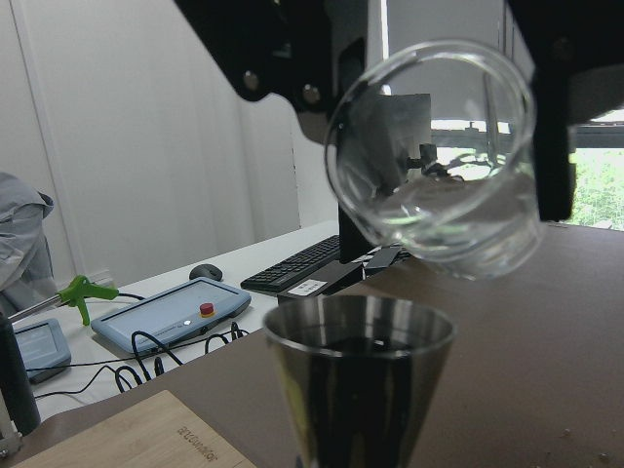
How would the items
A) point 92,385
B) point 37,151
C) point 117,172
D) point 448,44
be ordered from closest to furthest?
point 448,44 < point 92,385 < point 37,151 < point 117,172

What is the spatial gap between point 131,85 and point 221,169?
0.654m

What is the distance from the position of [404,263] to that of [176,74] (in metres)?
2.132

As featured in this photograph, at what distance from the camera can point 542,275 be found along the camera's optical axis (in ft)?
2.794

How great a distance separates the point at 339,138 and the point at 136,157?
261.4cm

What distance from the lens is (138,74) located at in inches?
96.43

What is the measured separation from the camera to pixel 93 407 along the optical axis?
0.565 meters

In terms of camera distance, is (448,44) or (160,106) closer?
(448,44)

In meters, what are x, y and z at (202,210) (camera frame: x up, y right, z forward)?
(0.165, -0.687, 2.826)

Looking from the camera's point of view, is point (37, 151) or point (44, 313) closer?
point (44, 313)

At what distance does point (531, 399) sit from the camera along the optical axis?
517mm

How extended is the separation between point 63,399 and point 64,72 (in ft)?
6.415

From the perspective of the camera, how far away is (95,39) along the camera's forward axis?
2.276 metres

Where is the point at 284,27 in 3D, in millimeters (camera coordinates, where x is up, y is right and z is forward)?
(52, -7, 113)

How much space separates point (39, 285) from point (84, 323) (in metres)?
0.223

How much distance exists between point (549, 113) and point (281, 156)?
92.57 inches

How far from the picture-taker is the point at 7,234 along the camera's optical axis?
43.78 inches

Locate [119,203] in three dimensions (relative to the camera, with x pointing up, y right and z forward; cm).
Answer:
(18.2, -105.3, 247.5)

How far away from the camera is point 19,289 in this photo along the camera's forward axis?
108.4 cm

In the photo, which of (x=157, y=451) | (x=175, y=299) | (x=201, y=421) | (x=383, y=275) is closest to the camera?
(x=157, y=451)

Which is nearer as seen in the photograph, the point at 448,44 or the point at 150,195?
the point at 448,44

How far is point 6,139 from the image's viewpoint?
2082mm

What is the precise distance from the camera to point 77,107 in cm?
226.6
